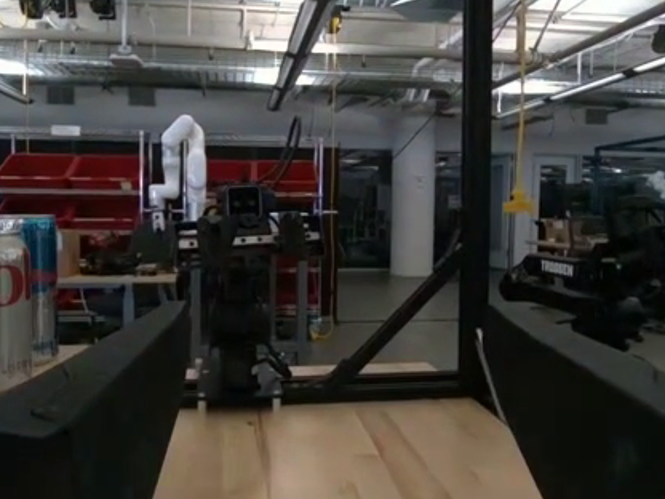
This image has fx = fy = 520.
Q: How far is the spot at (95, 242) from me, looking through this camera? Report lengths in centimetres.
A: 295.8 centimetres.
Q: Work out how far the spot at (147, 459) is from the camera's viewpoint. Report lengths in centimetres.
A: 8.3 centimetres.
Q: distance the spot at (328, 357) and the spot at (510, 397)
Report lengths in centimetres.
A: 318.9 centimetres.
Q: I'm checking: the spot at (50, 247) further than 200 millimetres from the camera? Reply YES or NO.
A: YES.
